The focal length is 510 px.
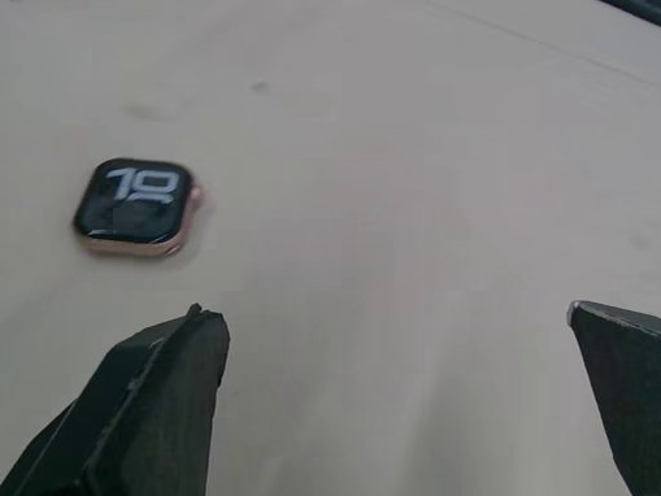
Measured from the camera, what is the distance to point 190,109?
21.3 centimetres

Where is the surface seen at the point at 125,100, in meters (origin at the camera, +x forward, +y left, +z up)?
(0.210, 0.083, 0.059)

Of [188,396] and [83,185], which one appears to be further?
[83,185]

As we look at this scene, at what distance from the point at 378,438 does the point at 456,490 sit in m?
0.024

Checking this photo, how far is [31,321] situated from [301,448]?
0.083m

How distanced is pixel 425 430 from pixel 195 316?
0.269 ft

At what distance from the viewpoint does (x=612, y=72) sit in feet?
0.984

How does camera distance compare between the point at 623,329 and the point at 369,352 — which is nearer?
the point at 623,329

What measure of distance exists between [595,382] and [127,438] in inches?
3.06

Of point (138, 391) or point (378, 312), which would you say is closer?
point (138, 391)

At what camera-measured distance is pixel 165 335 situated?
3.11 inches

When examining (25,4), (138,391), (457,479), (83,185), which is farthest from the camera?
(25,4)

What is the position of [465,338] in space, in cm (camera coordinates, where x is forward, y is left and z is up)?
(16.2, -4.3, -2.9)

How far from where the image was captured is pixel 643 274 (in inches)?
7.69

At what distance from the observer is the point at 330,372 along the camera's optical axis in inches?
5.89

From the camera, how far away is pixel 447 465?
13.7cm

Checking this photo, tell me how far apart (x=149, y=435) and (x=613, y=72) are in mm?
329

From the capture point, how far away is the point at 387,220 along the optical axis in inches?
7.47

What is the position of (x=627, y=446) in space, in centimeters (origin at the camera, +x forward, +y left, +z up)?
(8.0, -4.8, -3.2)

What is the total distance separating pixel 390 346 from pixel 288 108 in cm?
11.7

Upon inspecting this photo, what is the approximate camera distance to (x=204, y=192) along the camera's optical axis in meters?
0.183

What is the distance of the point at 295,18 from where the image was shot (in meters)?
0.272

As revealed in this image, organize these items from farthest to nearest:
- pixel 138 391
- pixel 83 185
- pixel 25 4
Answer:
pixel 25 4
pixel 83 185
pixel 138 391
